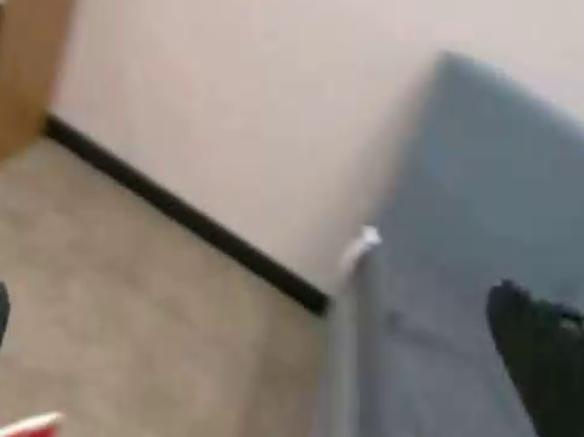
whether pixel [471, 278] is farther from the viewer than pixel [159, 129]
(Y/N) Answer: N.
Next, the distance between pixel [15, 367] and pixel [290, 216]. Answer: 0.81m.
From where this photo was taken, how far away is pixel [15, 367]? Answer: 0.87m.
